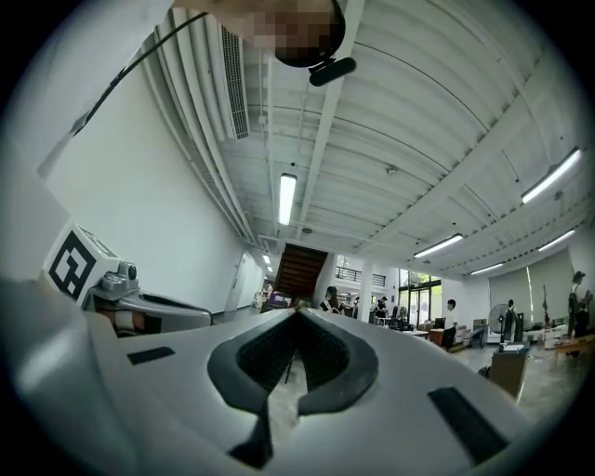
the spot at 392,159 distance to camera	1.28 m
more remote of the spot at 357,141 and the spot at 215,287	the spot at 215,287
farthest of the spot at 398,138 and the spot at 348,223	the spot at 348,223
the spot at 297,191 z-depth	2.14 m
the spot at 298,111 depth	1.06 m
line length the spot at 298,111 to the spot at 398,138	1.01 m
